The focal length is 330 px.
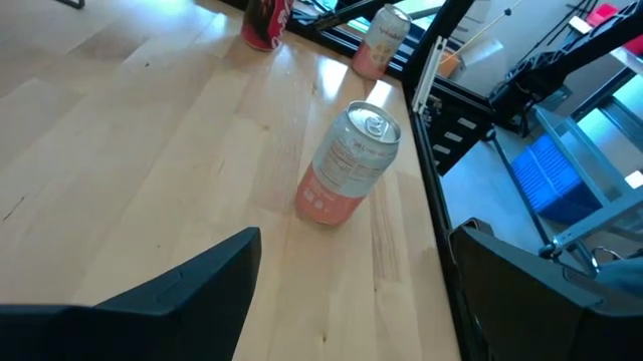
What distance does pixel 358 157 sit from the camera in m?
0.271

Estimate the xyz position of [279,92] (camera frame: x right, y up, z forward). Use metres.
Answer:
(-0.065, 0.133, 0.473)

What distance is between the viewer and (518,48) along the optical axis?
3102mm

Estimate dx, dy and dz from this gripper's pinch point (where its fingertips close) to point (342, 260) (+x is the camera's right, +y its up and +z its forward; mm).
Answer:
(8, -57, 217)

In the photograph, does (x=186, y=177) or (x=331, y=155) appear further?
(x=186, y=177)

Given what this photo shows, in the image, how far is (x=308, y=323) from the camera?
270 mm

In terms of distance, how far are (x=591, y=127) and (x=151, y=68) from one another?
3.192 metres

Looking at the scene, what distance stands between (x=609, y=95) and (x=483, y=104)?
2.660 metres

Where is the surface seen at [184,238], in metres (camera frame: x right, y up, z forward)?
(-0.119, -0.046, 0.275)

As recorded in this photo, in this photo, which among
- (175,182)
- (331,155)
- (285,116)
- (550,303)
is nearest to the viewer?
(550,303)

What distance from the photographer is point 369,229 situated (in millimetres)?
370

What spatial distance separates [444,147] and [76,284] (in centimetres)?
74.7

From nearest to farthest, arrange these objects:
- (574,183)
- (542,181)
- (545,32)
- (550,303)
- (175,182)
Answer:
(550,303) < (175,182) < (574,183) < (542,181) < (545,32)

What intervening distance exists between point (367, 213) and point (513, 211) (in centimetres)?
227.5

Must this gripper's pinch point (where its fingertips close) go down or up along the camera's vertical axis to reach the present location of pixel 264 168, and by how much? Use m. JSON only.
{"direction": "up", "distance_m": 0.036}

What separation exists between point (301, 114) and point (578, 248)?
7.680ft

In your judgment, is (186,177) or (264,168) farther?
(264,168)

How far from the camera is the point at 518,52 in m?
3.132

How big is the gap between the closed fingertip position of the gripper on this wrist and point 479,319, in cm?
4.3

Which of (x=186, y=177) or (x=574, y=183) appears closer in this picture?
(x=186, y=177)

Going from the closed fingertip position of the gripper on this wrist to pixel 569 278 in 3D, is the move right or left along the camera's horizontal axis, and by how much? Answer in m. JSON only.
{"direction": "right", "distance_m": 0.042}

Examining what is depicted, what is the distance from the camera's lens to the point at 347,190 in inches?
11.66

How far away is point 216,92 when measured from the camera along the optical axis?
415 millimetres

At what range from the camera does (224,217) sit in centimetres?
30.3

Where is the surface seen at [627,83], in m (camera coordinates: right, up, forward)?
(2.302, 0.763, 2.448)

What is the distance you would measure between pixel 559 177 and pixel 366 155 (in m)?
2.563

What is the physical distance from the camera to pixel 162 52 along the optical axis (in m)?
0.423
